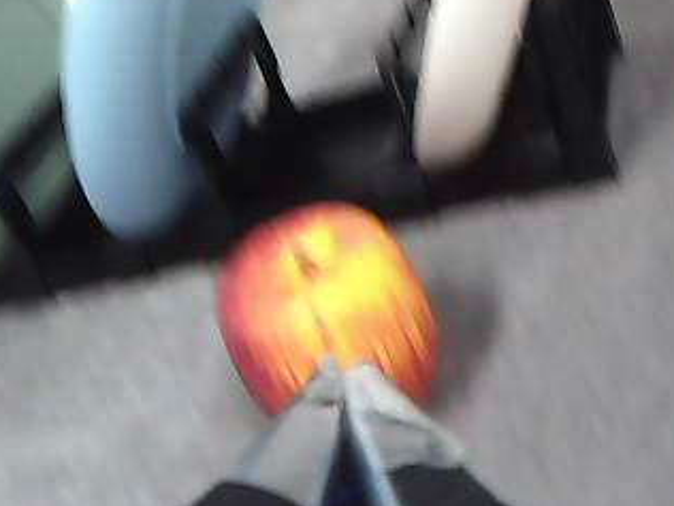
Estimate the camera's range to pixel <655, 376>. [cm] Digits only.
29.9
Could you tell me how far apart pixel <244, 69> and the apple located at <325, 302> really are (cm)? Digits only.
23.1
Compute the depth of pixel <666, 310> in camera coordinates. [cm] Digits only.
31.9
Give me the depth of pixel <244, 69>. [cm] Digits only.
49.6
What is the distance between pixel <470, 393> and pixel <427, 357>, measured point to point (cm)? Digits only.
2.2
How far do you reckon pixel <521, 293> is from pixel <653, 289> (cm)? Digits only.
4.9
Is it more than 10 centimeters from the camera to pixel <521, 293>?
Yes.
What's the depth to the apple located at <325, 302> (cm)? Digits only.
29.8
